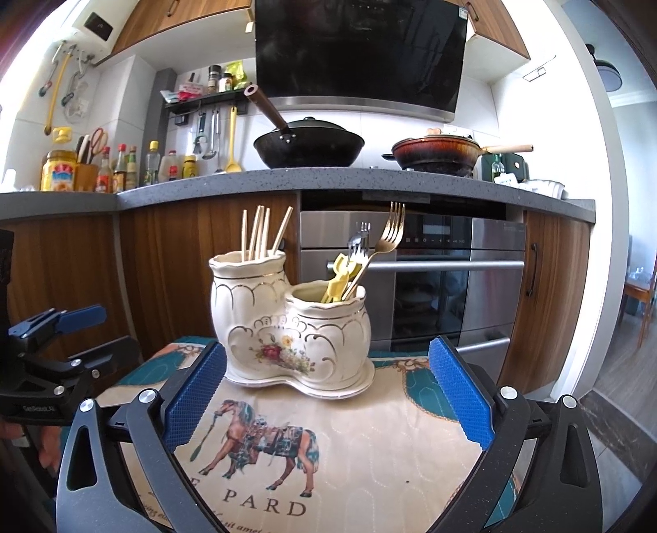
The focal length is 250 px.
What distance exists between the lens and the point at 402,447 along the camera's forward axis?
6.90 inches

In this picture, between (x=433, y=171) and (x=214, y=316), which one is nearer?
(x=214, y=316)

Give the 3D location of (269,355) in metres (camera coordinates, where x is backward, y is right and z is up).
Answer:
(-0.241, -0.060, -0.085)

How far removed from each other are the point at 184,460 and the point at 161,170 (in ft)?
3.48

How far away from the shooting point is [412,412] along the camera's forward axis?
8.61 inches

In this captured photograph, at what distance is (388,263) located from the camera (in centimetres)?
47.9

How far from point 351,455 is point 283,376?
0.381 ft

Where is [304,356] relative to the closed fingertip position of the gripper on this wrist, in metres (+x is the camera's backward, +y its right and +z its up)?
(-0.096, -0.023, -0.043)

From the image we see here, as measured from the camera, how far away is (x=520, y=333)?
581mm

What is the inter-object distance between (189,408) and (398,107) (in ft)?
3.91

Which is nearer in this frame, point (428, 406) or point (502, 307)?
point (428, 406)

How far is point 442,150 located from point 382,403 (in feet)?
2.35

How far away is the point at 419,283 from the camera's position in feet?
1.75

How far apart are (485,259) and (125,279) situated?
2.966 feet

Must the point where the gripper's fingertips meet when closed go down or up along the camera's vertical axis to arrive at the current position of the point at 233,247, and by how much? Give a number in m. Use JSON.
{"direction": "up", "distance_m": 0.084}

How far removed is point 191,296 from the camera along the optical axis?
20.10 inches

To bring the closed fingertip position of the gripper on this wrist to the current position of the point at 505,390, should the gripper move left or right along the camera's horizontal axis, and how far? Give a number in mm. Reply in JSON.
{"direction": "right", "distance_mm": 56}

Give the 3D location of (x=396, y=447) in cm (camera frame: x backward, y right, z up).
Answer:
(-17.6, 5.9, -15.4)

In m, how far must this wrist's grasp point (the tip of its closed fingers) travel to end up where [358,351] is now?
0.12

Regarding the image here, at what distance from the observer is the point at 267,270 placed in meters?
0.24

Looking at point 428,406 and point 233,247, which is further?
point 233,247

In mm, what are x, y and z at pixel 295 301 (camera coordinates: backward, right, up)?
(-227, -30, -28)

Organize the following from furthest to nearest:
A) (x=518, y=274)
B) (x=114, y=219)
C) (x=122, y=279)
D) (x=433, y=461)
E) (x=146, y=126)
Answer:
(x=146, y=126), (x=518, y=274), (x=122, y=279), (x=114, y=219), (x=433, y=461)

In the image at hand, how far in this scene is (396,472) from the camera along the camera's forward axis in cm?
14.8

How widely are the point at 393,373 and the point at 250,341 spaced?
0.18 metres

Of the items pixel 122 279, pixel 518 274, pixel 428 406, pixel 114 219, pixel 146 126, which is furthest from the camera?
pixel 146 126

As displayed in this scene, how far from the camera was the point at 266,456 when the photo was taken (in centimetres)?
16.8
